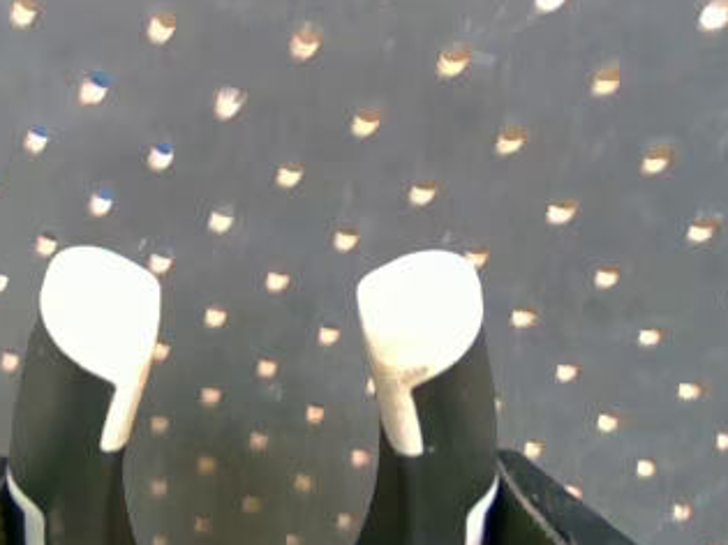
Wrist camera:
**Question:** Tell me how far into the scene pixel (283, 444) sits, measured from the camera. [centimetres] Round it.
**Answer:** 19

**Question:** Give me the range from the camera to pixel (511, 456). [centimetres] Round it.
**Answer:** 9

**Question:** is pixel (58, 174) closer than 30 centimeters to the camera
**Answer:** yes

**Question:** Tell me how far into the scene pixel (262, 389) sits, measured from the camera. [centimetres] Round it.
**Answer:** 18

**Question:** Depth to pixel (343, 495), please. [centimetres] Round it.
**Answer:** 20

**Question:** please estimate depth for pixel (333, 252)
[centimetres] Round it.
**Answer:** 15

